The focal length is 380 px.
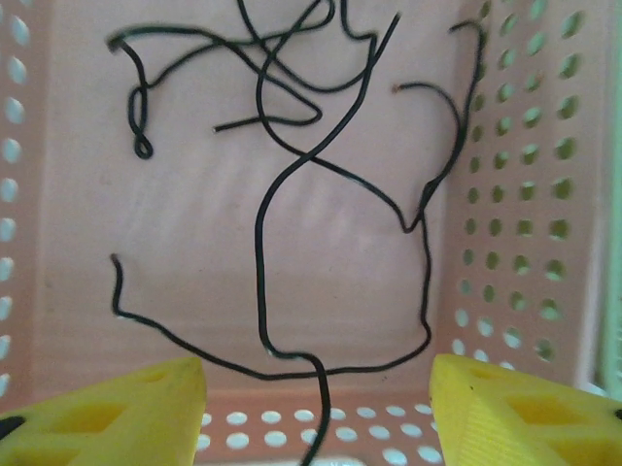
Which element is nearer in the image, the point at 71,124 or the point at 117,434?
the point at 117,434

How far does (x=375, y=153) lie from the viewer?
0.621ft

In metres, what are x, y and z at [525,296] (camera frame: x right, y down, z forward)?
(0.084, 0.025, 0.149)

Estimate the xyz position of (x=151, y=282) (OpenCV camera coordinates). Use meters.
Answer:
(-0.072, 0.022, 0.170)

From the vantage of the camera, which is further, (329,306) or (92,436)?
(329,306)

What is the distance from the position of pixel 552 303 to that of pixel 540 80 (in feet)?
0.281

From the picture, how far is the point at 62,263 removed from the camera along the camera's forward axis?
0.161 metres

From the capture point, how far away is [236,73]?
0.572ft

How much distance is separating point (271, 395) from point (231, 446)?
0.039 meters

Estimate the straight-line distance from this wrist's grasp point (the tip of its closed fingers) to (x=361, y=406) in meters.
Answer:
0.102

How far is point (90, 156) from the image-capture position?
0.163m

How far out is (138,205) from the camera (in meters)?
0.167

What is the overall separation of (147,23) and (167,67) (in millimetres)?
20

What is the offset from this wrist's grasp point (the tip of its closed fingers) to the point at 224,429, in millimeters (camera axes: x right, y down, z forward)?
(-37, 45, 60)

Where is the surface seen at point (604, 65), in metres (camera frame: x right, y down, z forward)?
(0.097, -0.055, 0.125)

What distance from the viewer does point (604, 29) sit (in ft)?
0.411

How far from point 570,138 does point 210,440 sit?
175 mm

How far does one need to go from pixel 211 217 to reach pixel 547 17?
0.159m

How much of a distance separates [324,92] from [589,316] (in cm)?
14.0

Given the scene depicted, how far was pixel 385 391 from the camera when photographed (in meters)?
0.193

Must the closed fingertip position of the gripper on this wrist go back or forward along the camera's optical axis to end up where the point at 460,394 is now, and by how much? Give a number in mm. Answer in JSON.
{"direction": "back", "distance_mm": 17}

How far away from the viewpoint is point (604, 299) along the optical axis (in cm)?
12.5

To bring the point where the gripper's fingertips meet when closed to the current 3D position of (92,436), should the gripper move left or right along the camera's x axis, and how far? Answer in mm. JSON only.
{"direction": "left", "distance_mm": 36}

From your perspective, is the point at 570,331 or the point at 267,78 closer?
the point at 570,331

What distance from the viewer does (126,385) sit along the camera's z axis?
75 mm

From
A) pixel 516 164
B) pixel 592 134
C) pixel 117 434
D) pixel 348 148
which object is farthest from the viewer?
pixel 348 148

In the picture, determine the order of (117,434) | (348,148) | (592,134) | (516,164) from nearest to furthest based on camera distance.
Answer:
(117,434) < (592,134) < (516,164) < (348,148)
